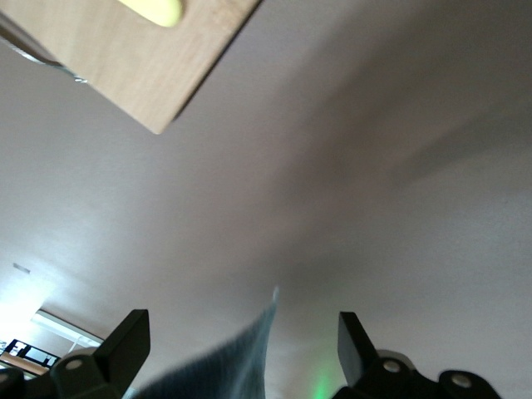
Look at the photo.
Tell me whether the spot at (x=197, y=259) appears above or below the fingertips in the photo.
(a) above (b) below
(a) above

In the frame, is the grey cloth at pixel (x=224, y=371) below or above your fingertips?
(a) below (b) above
(a) below

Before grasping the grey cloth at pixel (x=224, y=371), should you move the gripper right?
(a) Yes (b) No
(b) No

